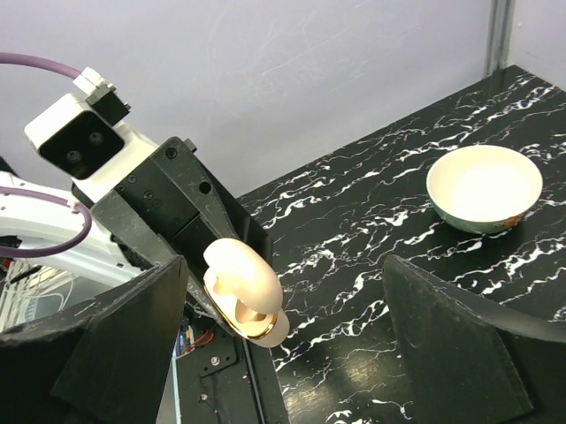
How far does point 450,179 lie from the point of view of this shot in inches? Digits only.
23
If you measured from the camera, how much farther would point 196,80 be than point 510,219 in inches? Digits only.
6
What distance is point 392,353 from the camera at in inches? Digits only.
19
Which one's nearer, point 394,341 or point 97,244?
point 97,244
